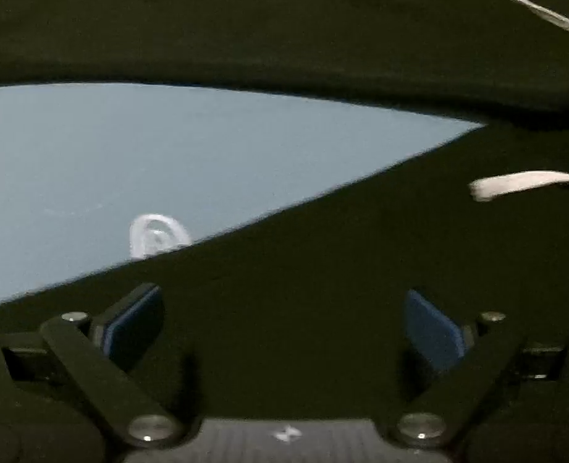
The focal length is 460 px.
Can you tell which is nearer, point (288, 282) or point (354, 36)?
point (288, 282)

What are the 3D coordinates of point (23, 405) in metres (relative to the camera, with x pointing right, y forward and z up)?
(-0.042, 0.062, -0.029)

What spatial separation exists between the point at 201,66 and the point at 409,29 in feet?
0.518

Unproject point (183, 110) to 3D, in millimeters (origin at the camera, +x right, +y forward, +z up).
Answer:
(-64, 278, 75)

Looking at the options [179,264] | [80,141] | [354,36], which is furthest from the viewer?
[354,36]

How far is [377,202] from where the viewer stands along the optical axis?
23.7cm

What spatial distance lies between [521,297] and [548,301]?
0.016 meters

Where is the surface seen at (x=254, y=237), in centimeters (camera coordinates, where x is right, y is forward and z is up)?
(-1.5, 22.6, -0.3)

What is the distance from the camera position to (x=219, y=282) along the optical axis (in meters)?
0.212

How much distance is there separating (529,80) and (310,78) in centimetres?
15.9

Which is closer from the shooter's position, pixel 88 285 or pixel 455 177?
pixel 88 285

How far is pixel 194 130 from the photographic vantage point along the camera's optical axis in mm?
268

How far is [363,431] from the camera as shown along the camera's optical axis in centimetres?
6.3

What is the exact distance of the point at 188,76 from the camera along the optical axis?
29.2 cm

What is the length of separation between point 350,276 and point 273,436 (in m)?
0.155

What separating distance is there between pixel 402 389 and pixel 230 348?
0.249 ft

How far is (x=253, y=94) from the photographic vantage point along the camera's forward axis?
0.286 m

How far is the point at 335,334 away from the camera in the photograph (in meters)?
0.199

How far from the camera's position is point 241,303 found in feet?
0.679

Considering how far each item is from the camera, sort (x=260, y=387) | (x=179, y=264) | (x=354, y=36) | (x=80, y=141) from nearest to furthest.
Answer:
(x=260, y=387) < (x=179, y=264) < (x=80, y=141) < (x=354, y=36)

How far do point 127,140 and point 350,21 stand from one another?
18.7 cm

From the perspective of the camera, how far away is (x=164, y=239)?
22.8 centimetres
